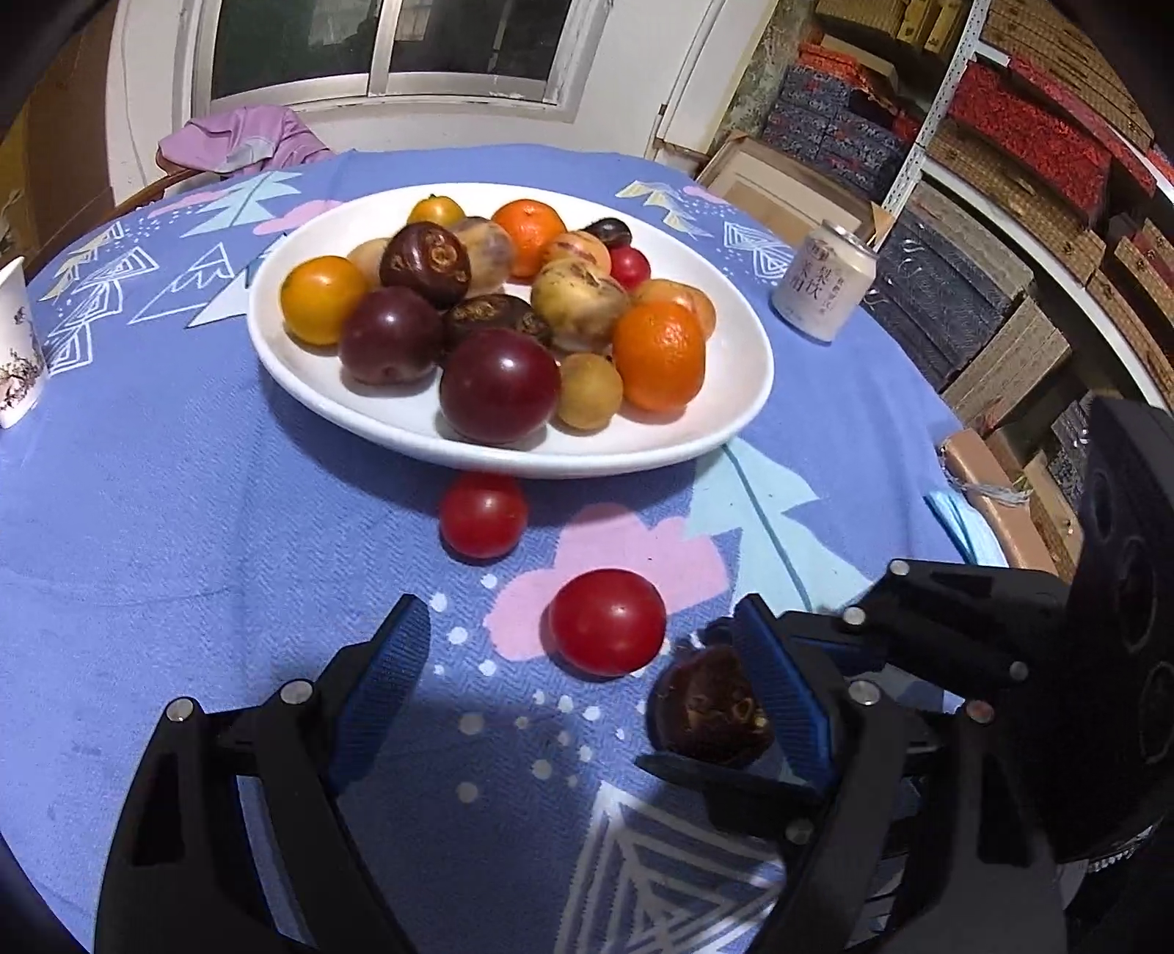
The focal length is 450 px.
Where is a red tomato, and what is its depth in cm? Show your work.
Position in the image: (609, 621)
Endpoints: (555, 641), (663, 603)
Apparent span = sqrt((663 - 555)^2 + (641 - 603)^2) = 114 px
Actual span ≈ 3.1 cm
Distance from the camera = focal length * actual span / apparent span = 450 * 3.1 / 114 = 12.2 cm
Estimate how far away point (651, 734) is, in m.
0.12
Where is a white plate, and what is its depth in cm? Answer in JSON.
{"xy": [320, 376], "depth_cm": 15.3}
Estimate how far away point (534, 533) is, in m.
0.15
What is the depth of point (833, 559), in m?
0.18
